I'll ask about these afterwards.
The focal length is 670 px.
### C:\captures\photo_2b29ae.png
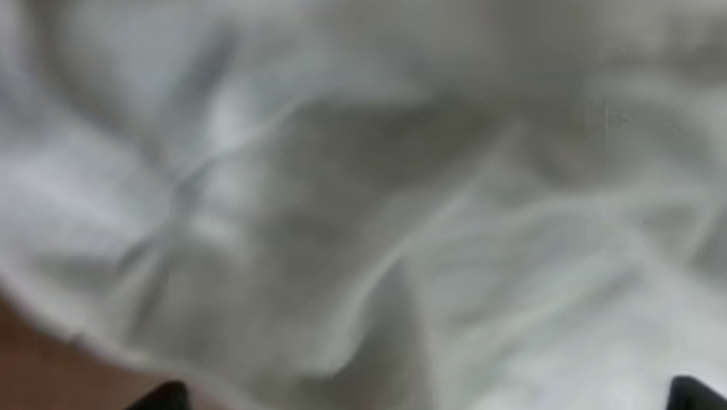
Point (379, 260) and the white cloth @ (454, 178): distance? 0.017 m
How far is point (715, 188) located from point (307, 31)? 0.078 m
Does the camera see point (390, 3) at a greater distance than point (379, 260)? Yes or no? no
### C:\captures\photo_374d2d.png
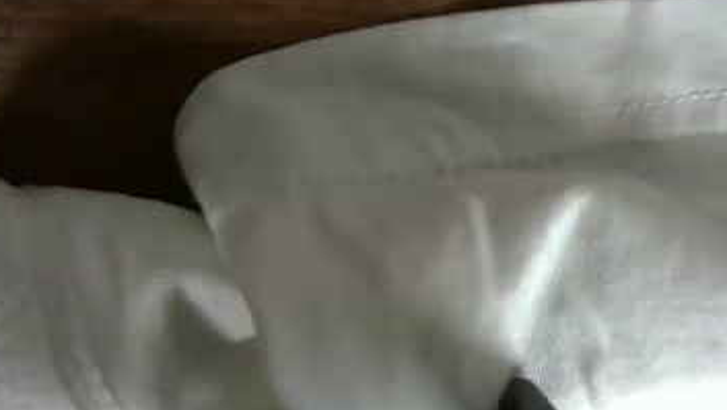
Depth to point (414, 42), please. 0.090 m
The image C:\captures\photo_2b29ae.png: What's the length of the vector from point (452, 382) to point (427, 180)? 0.044 m
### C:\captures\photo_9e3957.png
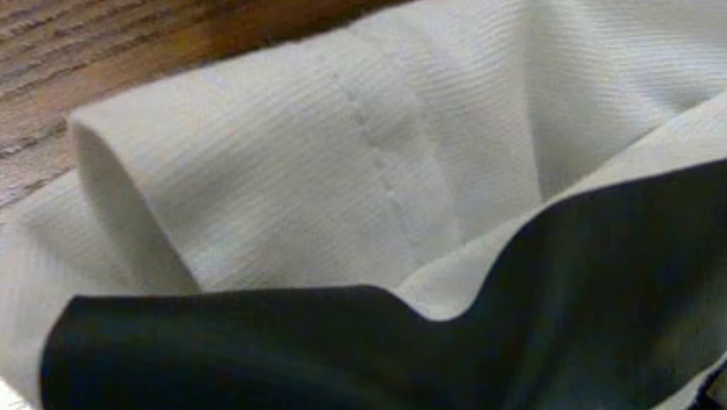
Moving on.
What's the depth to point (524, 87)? 0.086 m
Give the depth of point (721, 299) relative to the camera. 0.068 m
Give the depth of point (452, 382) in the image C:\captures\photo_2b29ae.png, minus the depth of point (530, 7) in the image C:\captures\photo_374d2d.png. 0.033 m
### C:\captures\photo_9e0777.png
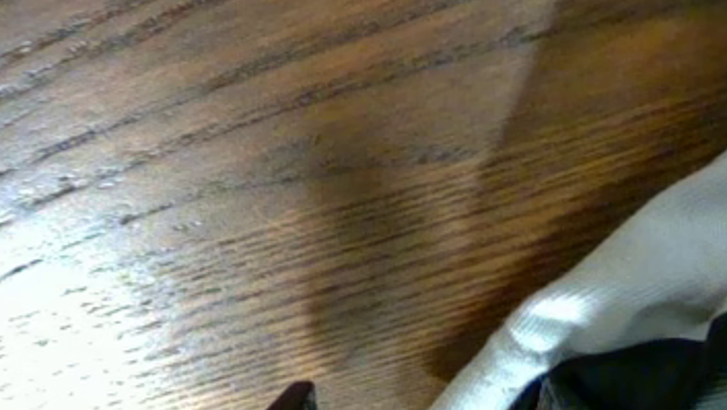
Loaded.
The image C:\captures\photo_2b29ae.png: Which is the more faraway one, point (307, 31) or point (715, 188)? point (715, 188)
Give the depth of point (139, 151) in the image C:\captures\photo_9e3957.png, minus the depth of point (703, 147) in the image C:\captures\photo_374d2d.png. -0.030 m
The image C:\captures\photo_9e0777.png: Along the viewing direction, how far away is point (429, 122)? 0.079 m
